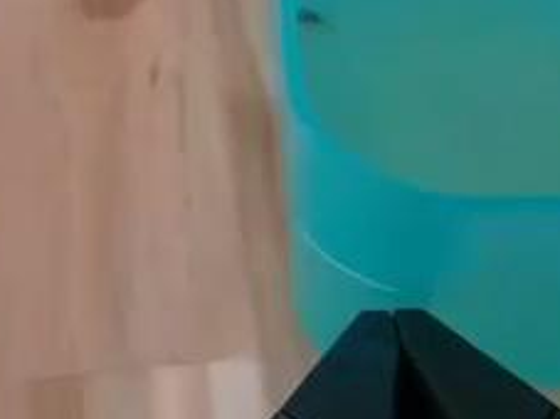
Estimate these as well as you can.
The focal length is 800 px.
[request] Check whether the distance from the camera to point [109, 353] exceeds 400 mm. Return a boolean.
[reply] false
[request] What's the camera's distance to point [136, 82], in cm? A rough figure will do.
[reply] around 18 cm
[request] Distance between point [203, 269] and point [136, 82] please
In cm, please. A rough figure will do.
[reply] around 5 cm
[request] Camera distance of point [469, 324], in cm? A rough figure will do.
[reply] around 12 cm
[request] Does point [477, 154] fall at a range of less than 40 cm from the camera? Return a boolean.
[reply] true
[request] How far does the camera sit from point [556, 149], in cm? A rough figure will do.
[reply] around 18 cm
